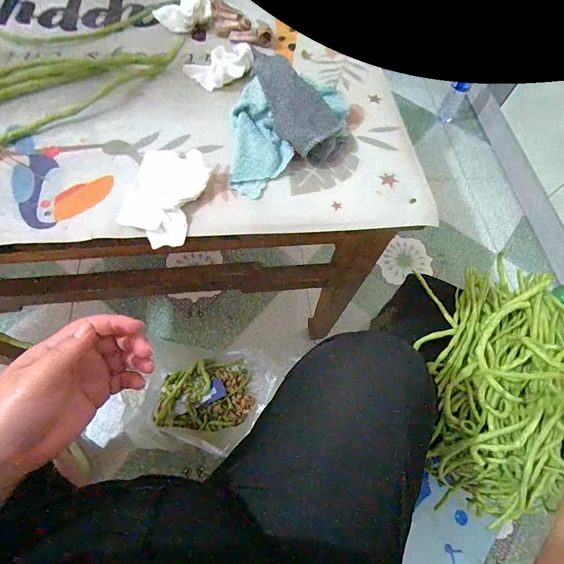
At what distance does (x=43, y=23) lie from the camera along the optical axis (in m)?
0.452

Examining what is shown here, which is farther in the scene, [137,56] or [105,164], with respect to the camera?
[137,56]

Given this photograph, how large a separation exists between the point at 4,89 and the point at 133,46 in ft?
0.523

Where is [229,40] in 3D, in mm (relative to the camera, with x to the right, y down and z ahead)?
(-71, -327, 453)

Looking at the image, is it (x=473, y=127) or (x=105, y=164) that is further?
(x=473, y=127)

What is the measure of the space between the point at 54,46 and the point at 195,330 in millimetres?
566

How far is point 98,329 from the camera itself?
244mm

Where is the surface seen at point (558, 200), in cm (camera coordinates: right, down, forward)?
(81.2, -23.4, 94.4)

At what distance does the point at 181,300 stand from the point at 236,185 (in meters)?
0.560

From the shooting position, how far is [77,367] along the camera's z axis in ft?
0.759

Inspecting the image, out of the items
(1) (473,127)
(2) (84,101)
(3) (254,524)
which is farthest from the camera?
(1) (473,127)

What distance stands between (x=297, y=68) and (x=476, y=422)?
0.580m

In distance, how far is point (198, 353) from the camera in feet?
2.521

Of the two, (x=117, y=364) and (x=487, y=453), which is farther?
(x=487, y=453)

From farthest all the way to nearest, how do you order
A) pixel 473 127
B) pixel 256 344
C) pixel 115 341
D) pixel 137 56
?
pixel 473 127 → pixel 256 344 → pixel 137 56 → pixel 115 341

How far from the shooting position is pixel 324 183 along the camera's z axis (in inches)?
13.88

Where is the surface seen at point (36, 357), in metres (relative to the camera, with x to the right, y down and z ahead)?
(-0.170, 0.053, 0.220)

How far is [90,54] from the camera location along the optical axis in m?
0.413

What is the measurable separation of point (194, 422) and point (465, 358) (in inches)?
21.44

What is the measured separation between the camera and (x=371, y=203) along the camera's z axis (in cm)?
34.6

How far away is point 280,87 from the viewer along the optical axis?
1.146 ft

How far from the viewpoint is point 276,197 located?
0.339 m

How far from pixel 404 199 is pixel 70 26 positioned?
511mm
